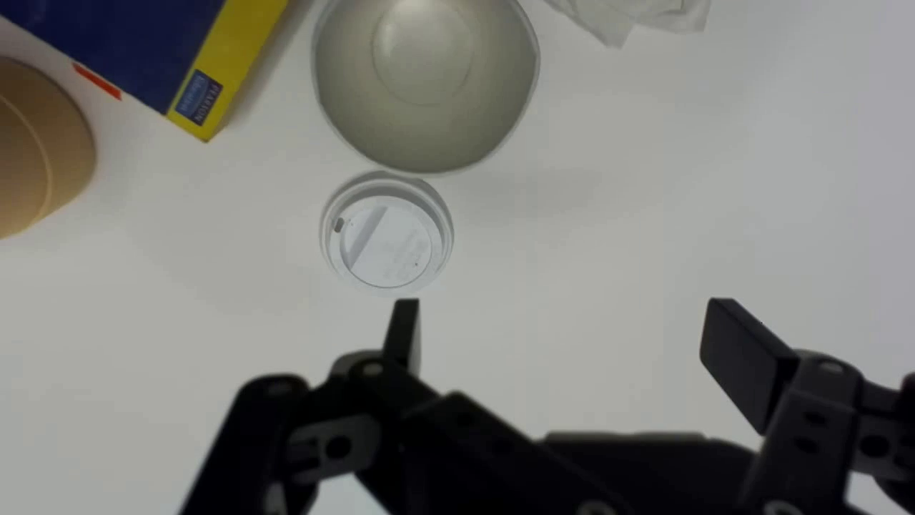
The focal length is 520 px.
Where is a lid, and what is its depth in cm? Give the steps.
Location: (386, 222)
Opposite edges: (322, 219), (451, 249)
Apparent span = sqrt((451 - 322)**2 + (249 - 219)**2) = 132 px
Actual span ~ 9.0 cm
Depth = focal length * actual span / apparent span = 520 * 9.0 / 132 = 35.5 cm
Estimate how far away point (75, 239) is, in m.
0.348
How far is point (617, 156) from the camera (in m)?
0.349
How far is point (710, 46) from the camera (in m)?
0.323
